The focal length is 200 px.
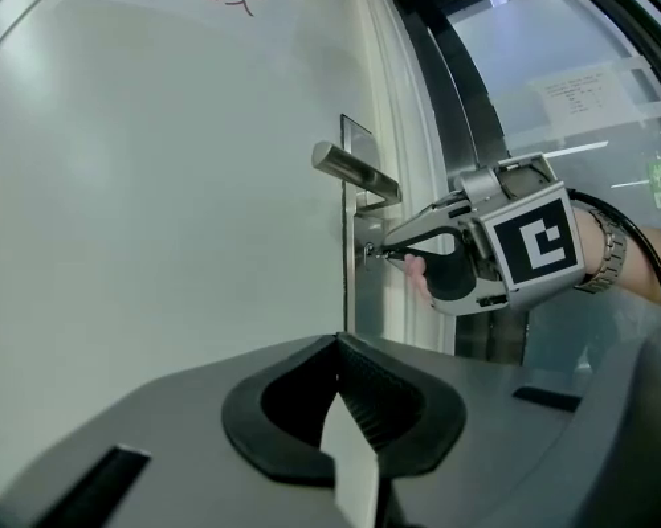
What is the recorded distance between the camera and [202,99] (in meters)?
0.123

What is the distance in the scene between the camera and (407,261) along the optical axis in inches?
7.54

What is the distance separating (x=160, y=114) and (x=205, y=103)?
0.136 ft

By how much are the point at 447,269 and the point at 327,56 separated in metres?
0.357

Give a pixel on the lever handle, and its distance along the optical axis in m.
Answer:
(354, 174), 0.159 m

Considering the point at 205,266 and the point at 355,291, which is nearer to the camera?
the point at 205,266

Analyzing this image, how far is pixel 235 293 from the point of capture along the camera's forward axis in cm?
15.6

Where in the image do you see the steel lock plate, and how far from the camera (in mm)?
[362,225], 248 mm

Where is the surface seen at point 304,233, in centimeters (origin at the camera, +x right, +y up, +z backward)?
(-2.7, 3.1, -20.1)

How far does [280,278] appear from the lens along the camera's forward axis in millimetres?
183

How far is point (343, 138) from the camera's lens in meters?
0.236

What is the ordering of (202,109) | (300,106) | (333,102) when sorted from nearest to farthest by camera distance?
(202,109) < (300,106) < (333,102)

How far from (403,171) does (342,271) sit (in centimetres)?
18.9

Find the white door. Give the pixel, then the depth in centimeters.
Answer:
(147, 232), 11.1 centimeters

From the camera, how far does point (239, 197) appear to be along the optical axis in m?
0.156

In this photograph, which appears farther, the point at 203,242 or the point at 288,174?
the point at 288,174

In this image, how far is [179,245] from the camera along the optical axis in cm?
12.7

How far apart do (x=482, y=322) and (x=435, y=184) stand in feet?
1.222

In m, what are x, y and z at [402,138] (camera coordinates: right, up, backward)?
(0.122, 0.209, -0.285)

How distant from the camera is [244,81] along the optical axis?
146 millimetres
